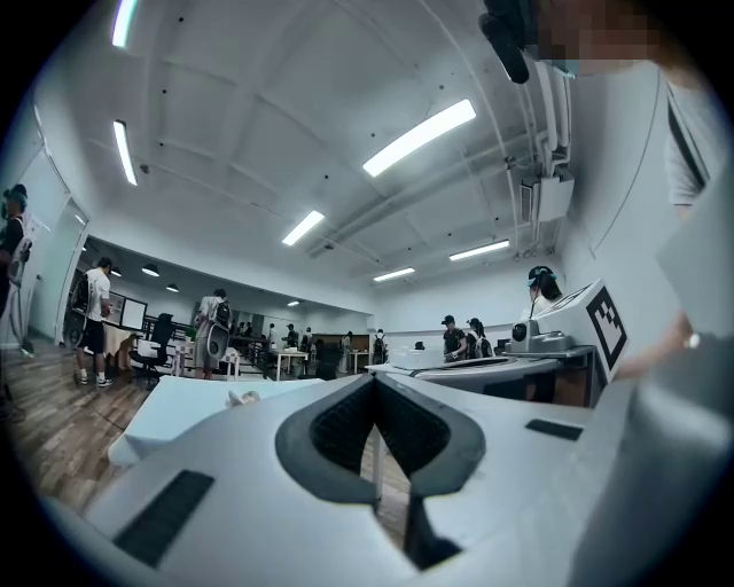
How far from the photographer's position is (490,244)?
112.17 inches

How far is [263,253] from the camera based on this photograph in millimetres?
3709

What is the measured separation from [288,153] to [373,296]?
5.024 metres

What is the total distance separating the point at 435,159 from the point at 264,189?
9.922 ft

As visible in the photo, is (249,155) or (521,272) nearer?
(249,155)

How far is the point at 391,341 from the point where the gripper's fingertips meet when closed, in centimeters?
568.1

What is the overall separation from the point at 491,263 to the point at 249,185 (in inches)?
226.68

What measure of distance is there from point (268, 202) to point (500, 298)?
571.5 cm

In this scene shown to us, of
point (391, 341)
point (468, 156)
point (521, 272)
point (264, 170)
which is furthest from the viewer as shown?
point (391, 341)

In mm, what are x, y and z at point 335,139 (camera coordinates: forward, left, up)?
(1904, 467, 2090)

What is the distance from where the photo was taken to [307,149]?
2050mm

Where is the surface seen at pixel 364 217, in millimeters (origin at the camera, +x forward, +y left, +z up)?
(3169, 103, 1420)

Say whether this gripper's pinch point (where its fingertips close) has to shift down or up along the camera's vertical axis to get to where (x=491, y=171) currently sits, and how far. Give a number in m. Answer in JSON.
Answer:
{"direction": "up", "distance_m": 1.738}

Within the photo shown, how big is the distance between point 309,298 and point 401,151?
394.5 cm

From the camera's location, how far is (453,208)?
9.387ft

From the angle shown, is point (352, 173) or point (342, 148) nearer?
point (342, 148)

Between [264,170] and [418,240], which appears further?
[418,240]

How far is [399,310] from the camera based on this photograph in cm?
547.5

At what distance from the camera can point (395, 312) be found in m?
5.558

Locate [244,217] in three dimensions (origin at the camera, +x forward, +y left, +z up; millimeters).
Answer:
(3327, 2888, 1715)

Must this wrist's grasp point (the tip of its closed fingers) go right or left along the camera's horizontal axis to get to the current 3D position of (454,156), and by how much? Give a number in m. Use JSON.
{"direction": "right", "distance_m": 1.209}

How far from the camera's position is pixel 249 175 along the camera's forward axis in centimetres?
232.0

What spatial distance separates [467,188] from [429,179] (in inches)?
30.15

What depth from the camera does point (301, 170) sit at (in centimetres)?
238.8

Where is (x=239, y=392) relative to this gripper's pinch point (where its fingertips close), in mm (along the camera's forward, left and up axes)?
(671, 767, -541)

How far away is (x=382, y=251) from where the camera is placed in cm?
451.0

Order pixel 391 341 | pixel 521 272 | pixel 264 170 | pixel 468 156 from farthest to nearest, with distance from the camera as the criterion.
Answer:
pixel 391 341
pixel 521 272
pixel 264 170
pixel 468 156
